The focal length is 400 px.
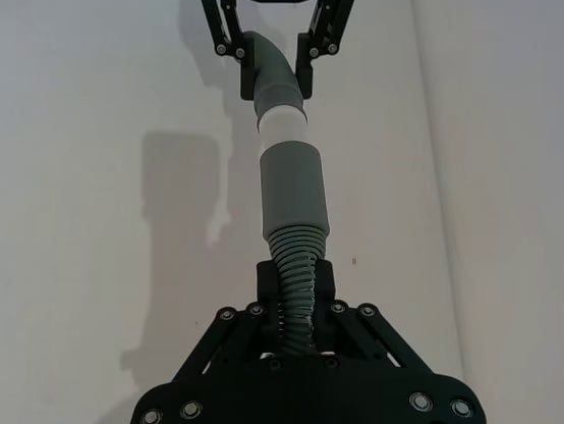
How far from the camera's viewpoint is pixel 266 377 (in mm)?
109

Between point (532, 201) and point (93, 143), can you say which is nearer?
point (93, 143)

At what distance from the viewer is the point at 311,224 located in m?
0.165

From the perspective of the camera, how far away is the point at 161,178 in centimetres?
26.4

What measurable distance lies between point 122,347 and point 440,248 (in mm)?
293

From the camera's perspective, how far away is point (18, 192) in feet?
0.726

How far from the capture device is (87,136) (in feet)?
0.809

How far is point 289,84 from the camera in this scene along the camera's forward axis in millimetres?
203

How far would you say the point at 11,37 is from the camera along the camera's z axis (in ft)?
0.783

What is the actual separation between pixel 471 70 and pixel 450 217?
0.184 m

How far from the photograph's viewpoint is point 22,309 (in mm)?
209

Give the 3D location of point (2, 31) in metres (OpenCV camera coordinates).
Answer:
(-0.166, -0.108, 0.237)

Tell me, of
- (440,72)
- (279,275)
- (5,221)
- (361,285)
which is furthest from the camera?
(440,72)

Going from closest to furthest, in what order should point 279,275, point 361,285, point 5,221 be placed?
point 279,275, point 5,221, point 361,285

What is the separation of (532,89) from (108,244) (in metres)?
0.418

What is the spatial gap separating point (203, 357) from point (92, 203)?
5.98 inches

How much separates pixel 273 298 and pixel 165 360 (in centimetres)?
12.3

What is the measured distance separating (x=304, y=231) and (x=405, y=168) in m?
0.252

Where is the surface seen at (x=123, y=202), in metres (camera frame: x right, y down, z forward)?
(-0.099, -0.006, 0.248)

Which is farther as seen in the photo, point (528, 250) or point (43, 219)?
point (528, 250)

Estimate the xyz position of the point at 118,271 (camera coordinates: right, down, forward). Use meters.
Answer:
(-0.097, 0.036, 0.236)

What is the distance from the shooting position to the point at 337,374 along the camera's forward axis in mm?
109
